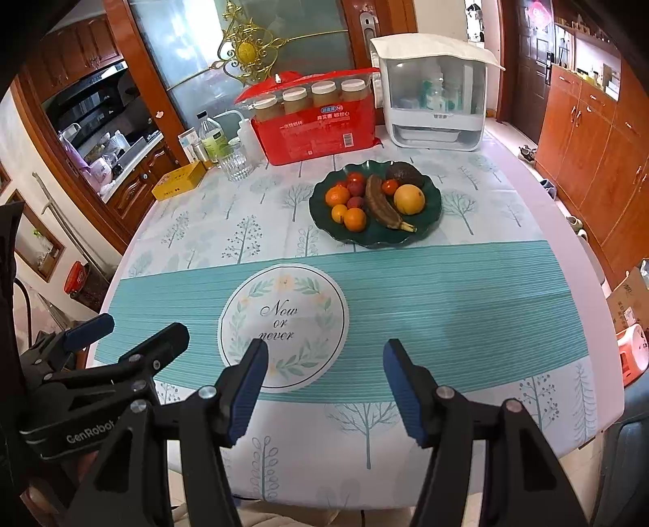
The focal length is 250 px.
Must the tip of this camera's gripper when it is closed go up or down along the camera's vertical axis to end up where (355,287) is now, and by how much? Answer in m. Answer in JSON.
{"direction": "up", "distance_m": 0.024}

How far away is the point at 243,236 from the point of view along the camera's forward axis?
47.0 centimetres

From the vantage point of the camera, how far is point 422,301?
0.325 metres

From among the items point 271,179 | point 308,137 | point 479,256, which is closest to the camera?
point 479,256

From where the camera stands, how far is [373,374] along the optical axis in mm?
286

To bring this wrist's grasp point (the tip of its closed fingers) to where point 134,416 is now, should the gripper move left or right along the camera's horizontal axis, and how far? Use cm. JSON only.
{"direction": "left", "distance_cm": 6.6}

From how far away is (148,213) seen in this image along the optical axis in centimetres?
65.7

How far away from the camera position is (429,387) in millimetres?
80

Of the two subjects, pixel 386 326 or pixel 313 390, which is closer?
pixel 313 390

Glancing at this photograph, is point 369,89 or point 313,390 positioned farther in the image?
point 369,89

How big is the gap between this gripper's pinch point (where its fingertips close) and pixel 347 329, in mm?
201

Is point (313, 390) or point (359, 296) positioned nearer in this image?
point (313, 390)

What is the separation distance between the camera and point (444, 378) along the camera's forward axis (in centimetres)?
26.3

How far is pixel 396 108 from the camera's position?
45.1cm

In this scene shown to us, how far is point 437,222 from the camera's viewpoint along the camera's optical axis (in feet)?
1.298

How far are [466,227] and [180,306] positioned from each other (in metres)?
0.539

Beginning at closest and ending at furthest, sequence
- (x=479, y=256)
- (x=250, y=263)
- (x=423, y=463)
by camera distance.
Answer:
(x=423, y=463) < (x=479, y=256) < (x=250, y=263)

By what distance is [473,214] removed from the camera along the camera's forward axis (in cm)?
39.1

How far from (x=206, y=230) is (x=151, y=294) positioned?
7.53 inches

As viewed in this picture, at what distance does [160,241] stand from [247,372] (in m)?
0.617

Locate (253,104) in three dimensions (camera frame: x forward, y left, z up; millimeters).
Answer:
(444, 163, 396)

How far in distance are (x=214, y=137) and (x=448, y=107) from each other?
25.13 inches

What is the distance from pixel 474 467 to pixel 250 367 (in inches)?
11.61

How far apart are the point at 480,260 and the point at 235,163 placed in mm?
612

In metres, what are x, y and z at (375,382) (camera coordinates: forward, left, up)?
(0.280, -0.061, -0.127)

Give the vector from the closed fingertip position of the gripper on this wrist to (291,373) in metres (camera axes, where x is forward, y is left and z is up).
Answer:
(0.177, 0.045, -0.088)

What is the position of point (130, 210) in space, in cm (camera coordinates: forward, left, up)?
(120.4, 127.1, 44.9)
